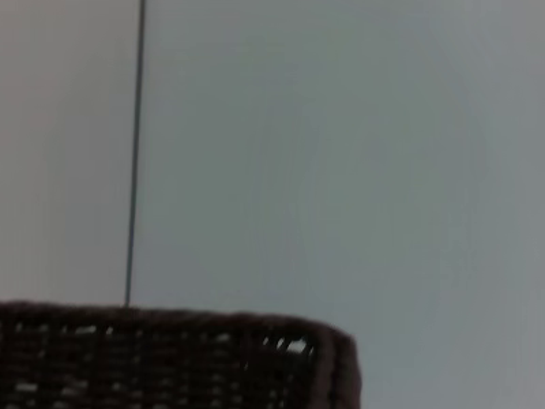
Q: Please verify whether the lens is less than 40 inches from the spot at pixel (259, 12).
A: Yes
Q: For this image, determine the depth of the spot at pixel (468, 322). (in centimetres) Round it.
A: 50 centimetres
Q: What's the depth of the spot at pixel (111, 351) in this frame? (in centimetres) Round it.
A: 37 centimetres
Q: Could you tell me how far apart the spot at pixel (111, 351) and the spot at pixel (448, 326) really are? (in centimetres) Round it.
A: 22 centimetres
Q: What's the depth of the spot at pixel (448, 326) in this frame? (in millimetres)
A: 501 millimetres
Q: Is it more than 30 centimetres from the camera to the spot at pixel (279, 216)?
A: Yes
